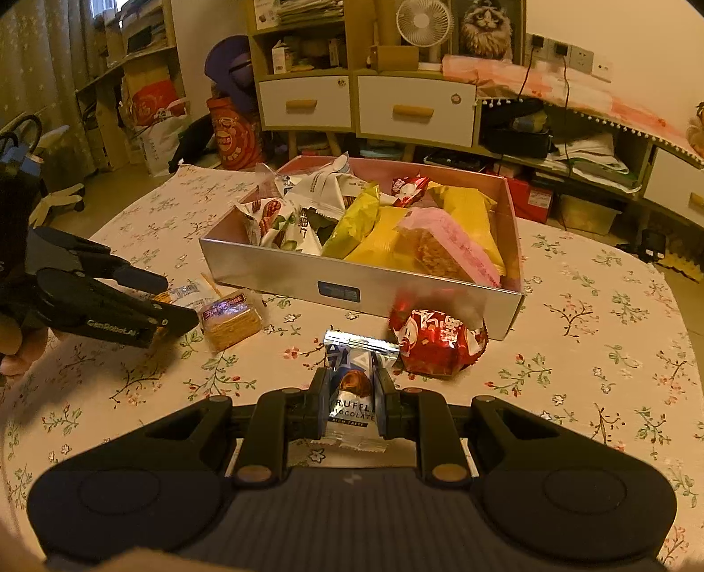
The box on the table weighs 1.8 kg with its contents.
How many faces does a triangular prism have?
Five faces

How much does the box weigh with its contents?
It weighs 1.8 kg with its contents.

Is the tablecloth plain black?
No, it's floral.

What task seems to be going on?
Packaged snacks seem to be being picked up and sorted into or out of a box on the table.

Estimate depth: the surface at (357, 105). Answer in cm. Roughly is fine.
95 cm.

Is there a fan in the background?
Yes, a small white fan stands in the background.

